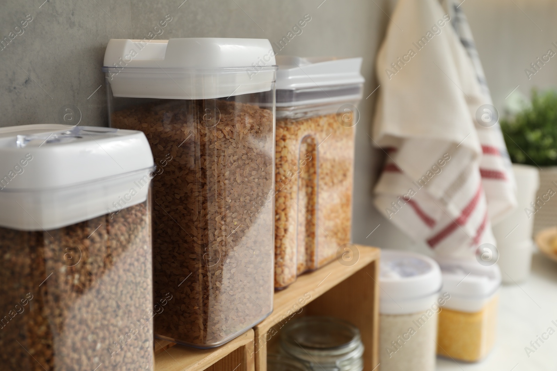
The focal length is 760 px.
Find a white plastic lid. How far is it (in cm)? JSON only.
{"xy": [190, 67], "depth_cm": 53.5}
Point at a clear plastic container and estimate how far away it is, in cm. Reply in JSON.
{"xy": [203, 176], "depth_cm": 54.7}
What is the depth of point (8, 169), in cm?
44.1
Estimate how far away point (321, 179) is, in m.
0.722
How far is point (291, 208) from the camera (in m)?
0.679
